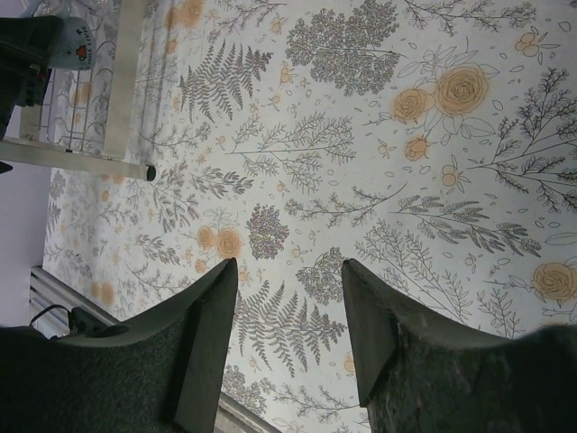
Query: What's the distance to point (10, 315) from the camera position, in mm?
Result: 733 mm
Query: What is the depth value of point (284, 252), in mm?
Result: 379 mm
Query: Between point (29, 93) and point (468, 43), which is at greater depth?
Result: Point (29, 93)
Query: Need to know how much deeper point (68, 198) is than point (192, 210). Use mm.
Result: 194 mm
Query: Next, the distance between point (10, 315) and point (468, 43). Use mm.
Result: 926 mm
